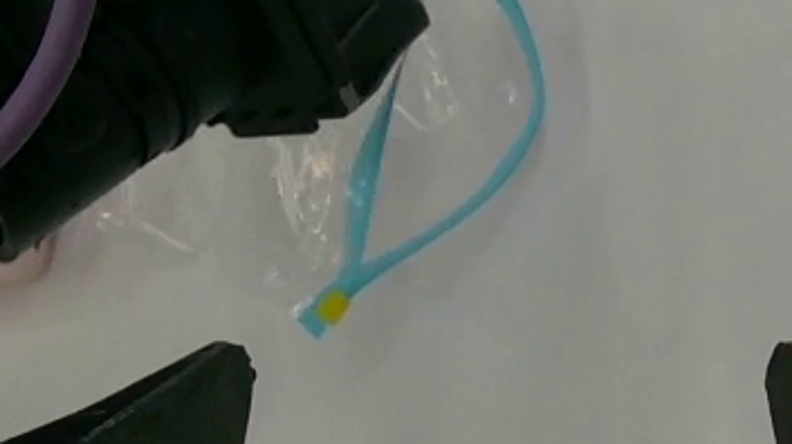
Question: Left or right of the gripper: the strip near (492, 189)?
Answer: Left

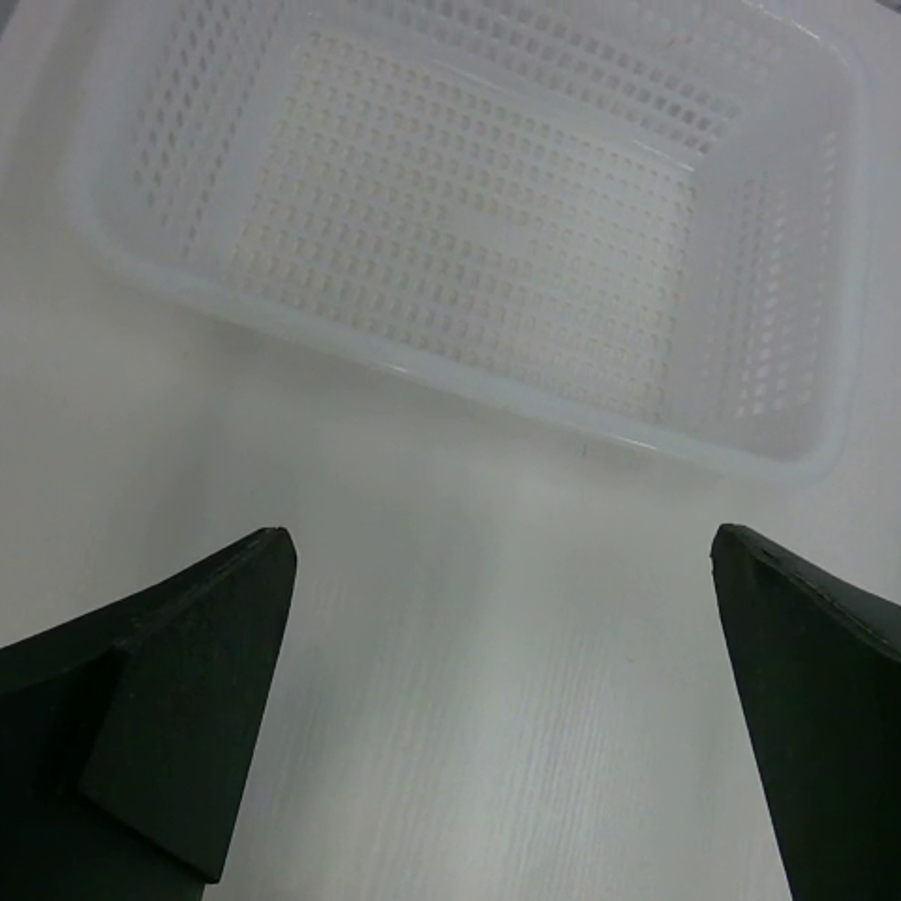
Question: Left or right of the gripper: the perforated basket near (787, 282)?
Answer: Right

